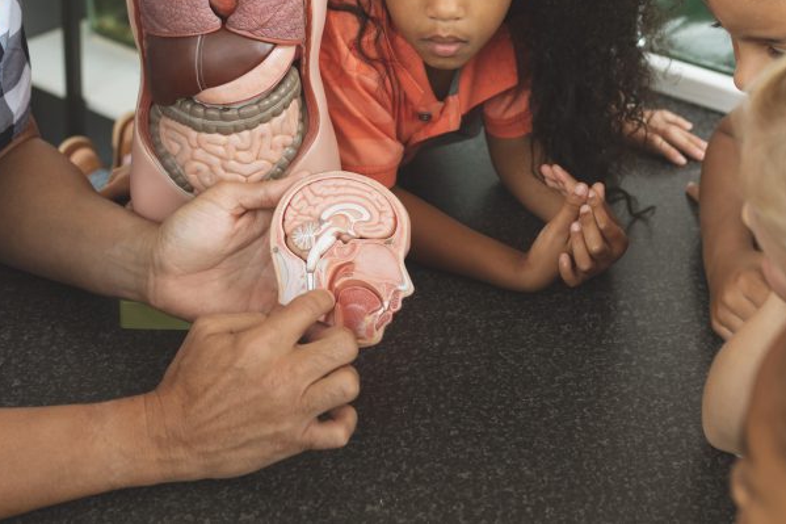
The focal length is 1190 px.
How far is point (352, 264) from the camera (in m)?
0.979
